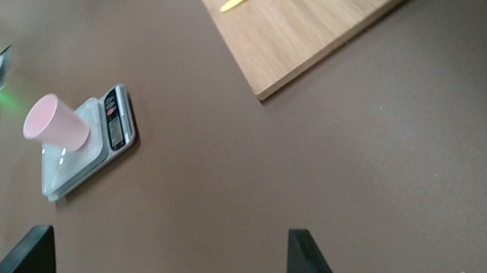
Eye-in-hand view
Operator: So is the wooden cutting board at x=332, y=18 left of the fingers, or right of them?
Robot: Right
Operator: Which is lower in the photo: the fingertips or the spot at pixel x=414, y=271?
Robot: The spot at pixel x=414, y=271
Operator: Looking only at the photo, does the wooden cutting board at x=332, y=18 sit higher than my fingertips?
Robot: Yes
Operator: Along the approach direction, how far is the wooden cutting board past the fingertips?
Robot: 36.8 centimeters
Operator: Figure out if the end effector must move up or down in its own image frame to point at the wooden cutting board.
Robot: Up
